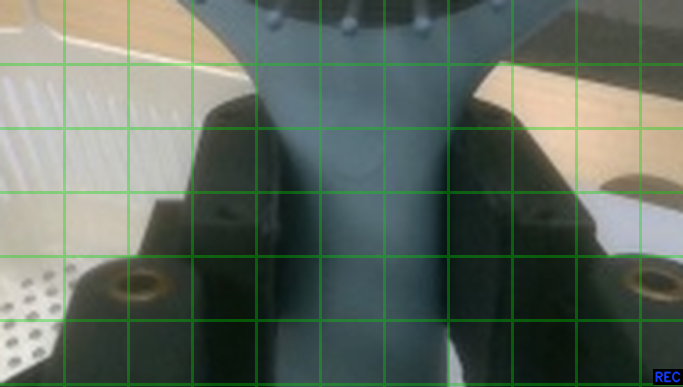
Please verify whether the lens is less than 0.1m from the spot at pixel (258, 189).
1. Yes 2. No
1.
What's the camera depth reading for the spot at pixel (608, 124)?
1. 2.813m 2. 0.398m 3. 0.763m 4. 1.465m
2.
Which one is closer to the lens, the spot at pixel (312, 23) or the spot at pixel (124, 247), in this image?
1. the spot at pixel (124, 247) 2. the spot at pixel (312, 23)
2.
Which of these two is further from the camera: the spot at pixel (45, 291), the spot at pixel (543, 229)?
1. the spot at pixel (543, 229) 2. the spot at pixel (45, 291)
2.
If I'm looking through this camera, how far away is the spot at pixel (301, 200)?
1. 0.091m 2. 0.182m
1.
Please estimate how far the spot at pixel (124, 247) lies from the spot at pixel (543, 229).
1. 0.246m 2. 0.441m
1.
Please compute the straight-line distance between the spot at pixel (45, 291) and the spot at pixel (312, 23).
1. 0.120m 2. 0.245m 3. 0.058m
2.
